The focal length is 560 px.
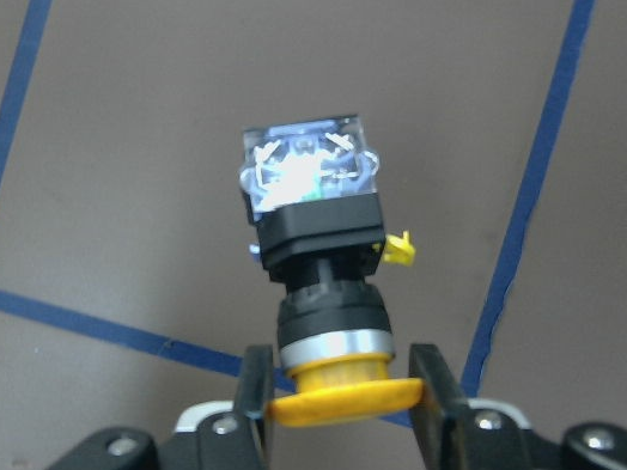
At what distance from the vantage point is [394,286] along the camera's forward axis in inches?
10.13

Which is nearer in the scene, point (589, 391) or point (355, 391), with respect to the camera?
point (355, 391)

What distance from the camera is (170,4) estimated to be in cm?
25.5

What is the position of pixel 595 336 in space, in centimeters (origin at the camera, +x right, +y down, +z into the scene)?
(13.1, 4.7, 26.1)

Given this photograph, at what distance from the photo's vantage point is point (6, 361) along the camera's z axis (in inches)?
9.91

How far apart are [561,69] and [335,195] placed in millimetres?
172

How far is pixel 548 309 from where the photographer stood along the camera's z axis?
0.260m

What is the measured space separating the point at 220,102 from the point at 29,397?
0.162 meters

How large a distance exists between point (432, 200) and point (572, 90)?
0.082 m

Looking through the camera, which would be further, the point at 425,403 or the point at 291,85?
the point at 291,85

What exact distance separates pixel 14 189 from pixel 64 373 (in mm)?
87

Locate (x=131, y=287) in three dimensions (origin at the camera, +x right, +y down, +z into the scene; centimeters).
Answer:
(-8.3, 2.4, 25.4)

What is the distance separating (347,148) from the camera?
151 mm

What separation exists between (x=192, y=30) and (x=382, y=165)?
10.6 cm

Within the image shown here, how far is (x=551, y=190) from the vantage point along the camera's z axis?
260 millimetres

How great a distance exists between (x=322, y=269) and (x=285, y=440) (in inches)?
5.69

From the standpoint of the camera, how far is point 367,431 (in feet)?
0.843

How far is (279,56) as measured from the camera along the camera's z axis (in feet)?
0.841

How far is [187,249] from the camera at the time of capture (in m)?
0.254

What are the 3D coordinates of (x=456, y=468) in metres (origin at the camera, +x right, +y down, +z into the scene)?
(0.029, 0.048, 0.114)
